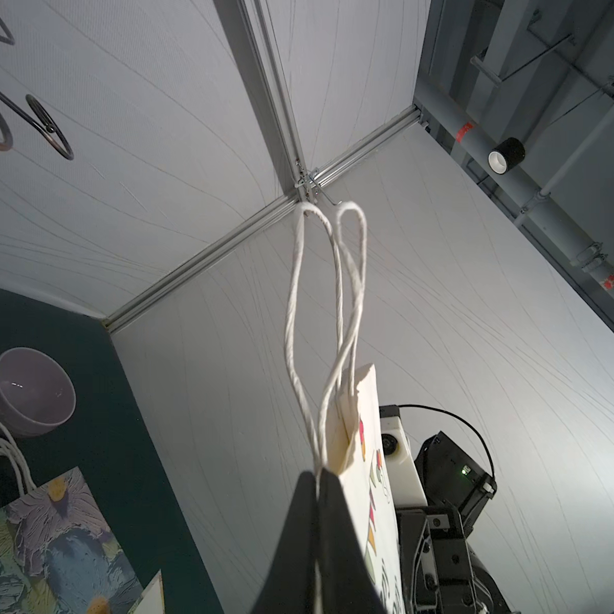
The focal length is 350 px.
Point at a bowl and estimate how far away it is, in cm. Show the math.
Pixel: (23, 393)
Edge pixels: (9, 430), (46, 355)
Size in pixels = sqrt((46 - 9)^2 + (430 - 355)^2) = 84 px
Actual size ≈ 10.8 cm
Distance = focal length * actual size / size in pixels = 350 * 10.8 / 84 = 45.0 cm
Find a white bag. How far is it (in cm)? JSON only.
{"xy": [333, 438], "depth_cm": 11.8}
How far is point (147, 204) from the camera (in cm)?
65.6
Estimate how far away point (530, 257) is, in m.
0.80
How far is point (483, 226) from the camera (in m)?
0.83
